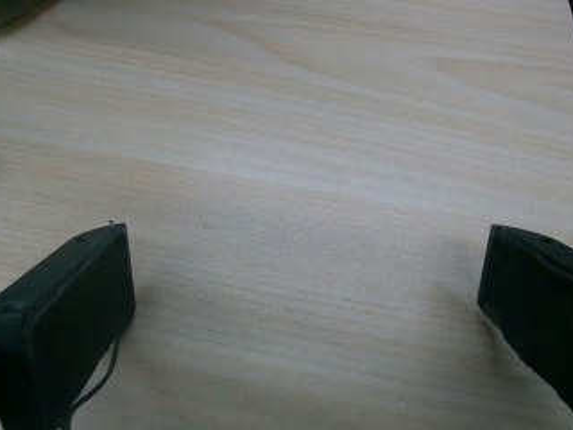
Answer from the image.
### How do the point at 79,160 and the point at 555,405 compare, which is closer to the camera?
the point at 555,405

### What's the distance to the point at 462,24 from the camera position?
6.3 inches

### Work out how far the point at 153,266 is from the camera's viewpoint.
4.0 inches

